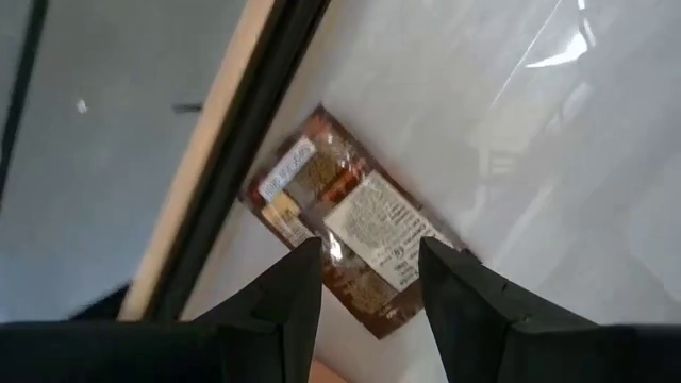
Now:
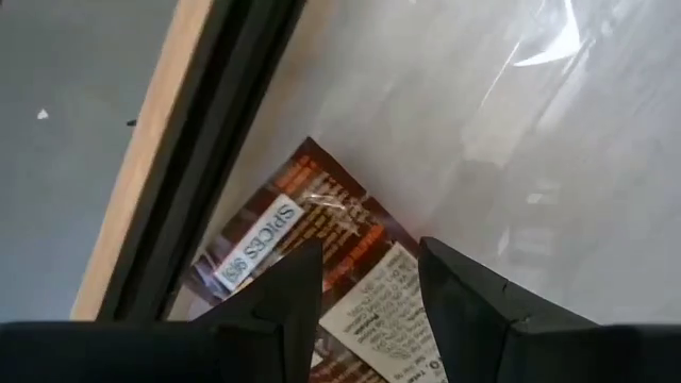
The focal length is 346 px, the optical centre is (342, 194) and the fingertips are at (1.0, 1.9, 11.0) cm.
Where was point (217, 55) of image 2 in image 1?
[266, 57]
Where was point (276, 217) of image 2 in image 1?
[298, 152]
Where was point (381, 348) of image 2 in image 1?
[363, 240]
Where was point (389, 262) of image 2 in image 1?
[368, 182]
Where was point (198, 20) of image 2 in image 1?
[256, 29]
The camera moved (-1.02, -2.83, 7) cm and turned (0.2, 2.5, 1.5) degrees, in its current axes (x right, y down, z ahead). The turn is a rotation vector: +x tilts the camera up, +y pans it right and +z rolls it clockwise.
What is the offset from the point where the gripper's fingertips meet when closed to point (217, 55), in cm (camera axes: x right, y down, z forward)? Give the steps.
Same point in image 1: (266, 57)
Lens distortion: small
With the camera's turn undone = (266, 57) rotated by (-0.2, -2.5, -1.5) degrees = (247, 59)
Disparity in x = 247 - 217 = 30 px
Pixels from centre = 247 - 342 = -95 px
Depth = (focal length · move right - pixels from centre · move ahead) / disparity = (346 · (-1.02) - (-95) · 7) / 30 = (-352.92 - (-665)) / 30 = 312.08 / 30 = 10.4 cm
Right of the camera = (x - centre x) · depth / focal length = (217 - 342) · 10.4 / 346 = -3.8 cm
Down from the camera = (y - centre y) · depth / focal length = (55 - 194) · 10.4 / 346 = -4.2 cm
From the fingertips = (right, down, depth) - fingertips = (-3.8, -4.2, 10.4) - (1.0, 1.9, 11.0) = (-4.8, -6.1, -0.6) cm
Between the fingers? no
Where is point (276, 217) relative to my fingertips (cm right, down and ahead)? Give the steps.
Same point in image 1: (298, 152)
Lens distortion: small
With the camera's turn undone = (298, 152) rotated by (-0.2, -2.5, -1.5) degrees = (282, 154)
Disparity in y = 154 - 217 = -63 px
Pixels from centre = 154 - 194 = -40 px
Depth = (focal length · move down - pixels from centre · move ahead) / disparity = (346 · (-2.83) - (-40) · 7) / (-63) = (-979.18 - (-280)) / (-63) = -699.18 / (-63) = 11.1 cm
Right of the camera = (x - centre x) · depth / focal length = (276 - 342) · 11.1 / 346 = -2.1 cm
Down from the camera = (y - centre y) · depth / focal length = (217 - 194) · 11.1 / 346 = 0.7 cm
From the fingertips = (right, down, depth) - fingertips = (-2.1, 0.7, 11.1) - (1.0, 1.9, 11.0) = (-3.1, -1.2, 0.1) cm
Between the fingers? maybe
